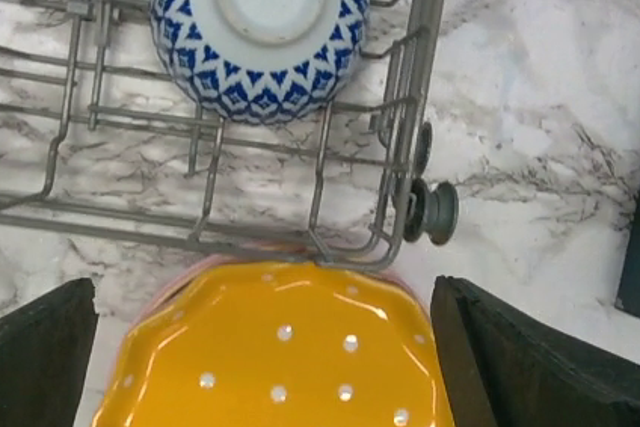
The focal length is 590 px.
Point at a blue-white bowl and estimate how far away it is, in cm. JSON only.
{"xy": [260, 2], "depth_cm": 26.4}
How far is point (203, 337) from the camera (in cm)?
30.6
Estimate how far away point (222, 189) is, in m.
0.342
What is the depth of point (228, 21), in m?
0.268
